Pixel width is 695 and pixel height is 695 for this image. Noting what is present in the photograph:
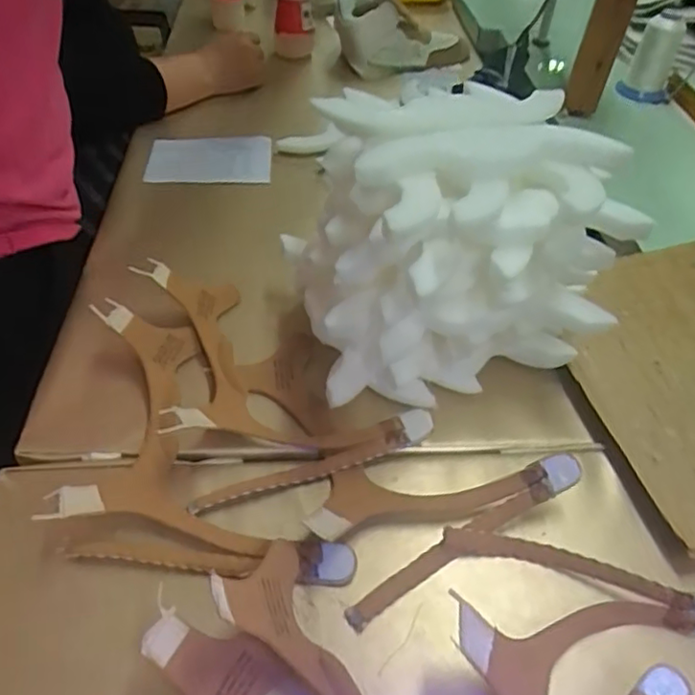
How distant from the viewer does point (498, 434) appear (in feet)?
1.678

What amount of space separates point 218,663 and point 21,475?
0.676ft

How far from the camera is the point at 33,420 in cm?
48.6

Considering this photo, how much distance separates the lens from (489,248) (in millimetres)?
450

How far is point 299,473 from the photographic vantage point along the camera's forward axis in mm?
462

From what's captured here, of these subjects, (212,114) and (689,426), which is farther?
(212,114)

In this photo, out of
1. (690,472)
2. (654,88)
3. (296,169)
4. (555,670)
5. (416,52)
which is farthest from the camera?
(416,52)

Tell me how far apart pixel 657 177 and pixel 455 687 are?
0.748 metres

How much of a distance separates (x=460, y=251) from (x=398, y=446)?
0.497 ft

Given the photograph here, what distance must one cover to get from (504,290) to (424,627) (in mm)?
233

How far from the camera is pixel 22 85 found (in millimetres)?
477

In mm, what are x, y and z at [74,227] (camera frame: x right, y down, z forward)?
(-270, -119, 620)

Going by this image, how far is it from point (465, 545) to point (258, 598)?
0.145 metres

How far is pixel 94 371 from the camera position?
52.4 cm

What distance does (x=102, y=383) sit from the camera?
520mm

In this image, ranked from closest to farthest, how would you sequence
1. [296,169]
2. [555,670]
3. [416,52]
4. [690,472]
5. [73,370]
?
[555,670]
[690,472]
[73,370]
[296,169]
[416,52]

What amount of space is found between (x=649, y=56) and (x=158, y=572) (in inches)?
34.91

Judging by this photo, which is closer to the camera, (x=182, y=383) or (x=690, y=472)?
(x=690, y=472)

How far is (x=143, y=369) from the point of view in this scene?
0.529 m

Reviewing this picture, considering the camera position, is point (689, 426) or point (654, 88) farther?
point (654, 88)

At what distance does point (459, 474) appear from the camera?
474mm

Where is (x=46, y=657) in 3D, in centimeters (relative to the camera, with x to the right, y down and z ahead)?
(-17.7, 18.2, 36.7)

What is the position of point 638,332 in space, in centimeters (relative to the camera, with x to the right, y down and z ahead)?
(25.2, -1.3, 55.4)
